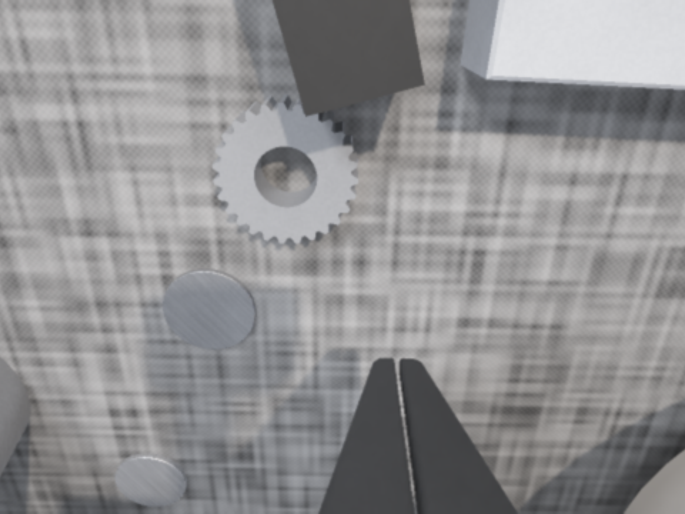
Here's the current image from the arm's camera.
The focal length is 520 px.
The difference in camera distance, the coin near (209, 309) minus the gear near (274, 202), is 21 millimeters.
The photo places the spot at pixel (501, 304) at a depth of 144 millimeters.
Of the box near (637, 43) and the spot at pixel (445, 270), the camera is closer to the box near (637, 43).
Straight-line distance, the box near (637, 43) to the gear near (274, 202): 78 millimeters.
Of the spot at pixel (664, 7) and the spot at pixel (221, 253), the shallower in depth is the spot at pixel (664, 7).
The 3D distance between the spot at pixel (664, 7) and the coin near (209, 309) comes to 120 millimeters.
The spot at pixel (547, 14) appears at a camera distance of 89 millimeters.
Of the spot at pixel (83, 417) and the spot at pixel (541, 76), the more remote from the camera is the spot at pixel (83, 417).
